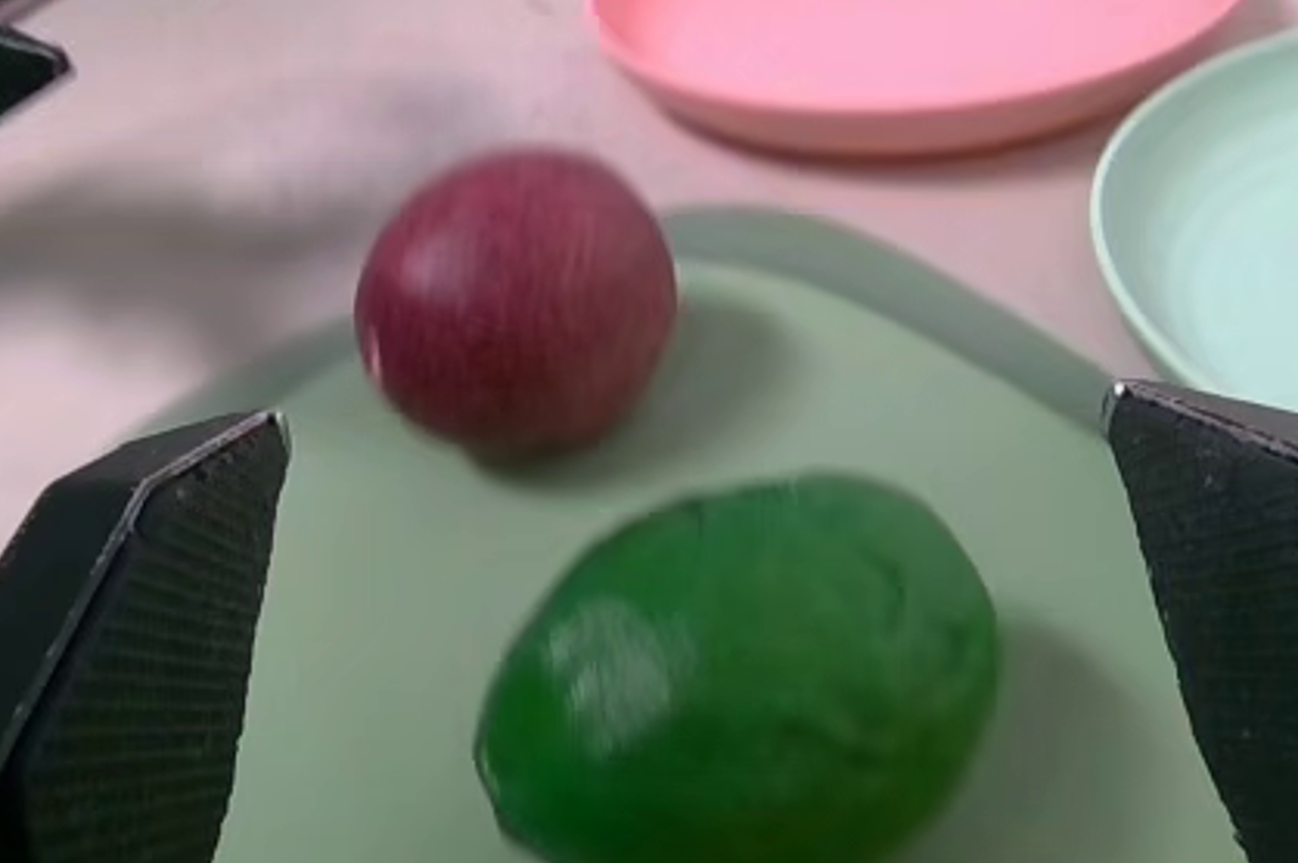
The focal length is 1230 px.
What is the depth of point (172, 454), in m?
0.084
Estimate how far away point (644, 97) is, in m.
0.374
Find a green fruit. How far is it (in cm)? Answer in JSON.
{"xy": [756, 681], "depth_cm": 14.8}
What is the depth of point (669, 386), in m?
0.262
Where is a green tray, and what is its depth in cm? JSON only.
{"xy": [430, 547], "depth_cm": 24.0}
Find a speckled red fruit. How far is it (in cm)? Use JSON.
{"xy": [520, 284], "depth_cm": 22.2}
